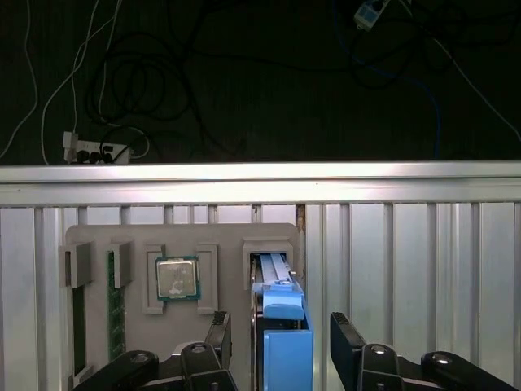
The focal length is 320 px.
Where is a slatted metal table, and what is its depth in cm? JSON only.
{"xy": [423, 269], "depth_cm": 29.1}
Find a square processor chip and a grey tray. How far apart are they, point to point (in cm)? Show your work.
Square processor chip: pixel (177, 279), depth ~ 27.0 cm
Grey tray: pixel (212, 239), depth ~ 28.1 cm
Difference across the image ~ 4.3 cm
Depth difference = 28.1 - 27.0 = 1.1 cm
Total distance = sqrt(difference across the image**2 + depth difference**2) = sqrt(4.3**2 + 1.1**2) = 4.4 cm
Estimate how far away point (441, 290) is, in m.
0.29
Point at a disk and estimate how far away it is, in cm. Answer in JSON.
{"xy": [285, 358], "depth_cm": 13.2}
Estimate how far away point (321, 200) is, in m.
0.29
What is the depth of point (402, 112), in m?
1.10
